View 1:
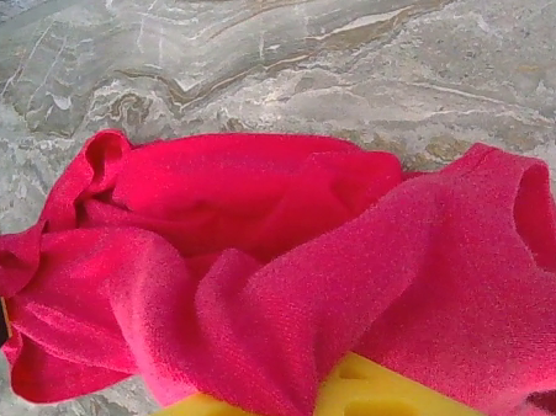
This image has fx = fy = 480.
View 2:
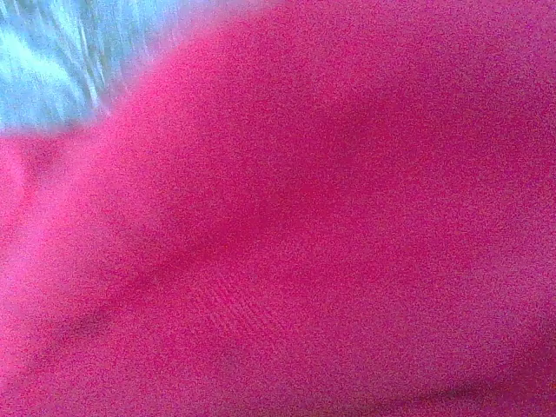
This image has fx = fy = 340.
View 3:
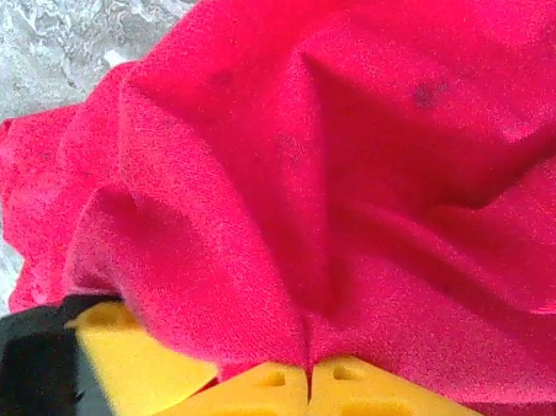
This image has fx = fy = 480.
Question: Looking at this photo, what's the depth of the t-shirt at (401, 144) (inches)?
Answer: 5.5 in.

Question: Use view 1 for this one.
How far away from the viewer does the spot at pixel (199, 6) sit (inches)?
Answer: 16.2 in.

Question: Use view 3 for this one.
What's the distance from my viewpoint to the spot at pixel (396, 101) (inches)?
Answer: 5.3 in.

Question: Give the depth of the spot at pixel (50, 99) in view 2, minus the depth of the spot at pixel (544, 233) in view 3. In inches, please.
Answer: 2.3 in.

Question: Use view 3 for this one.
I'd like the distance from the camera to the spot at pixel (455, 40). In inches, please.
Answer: 5.1 in.

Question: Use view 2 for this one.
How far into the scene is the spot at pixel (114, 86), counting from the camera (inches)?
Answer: 6.2 in.

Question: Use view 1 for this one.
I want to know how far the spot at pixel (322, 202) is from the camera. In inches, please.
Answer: 11.3 in.

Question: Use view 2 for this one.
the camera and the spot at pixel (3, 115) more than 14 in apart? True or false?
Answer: False.

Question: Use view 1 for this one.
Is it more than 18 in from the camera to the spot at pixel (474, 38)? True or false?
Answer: False.

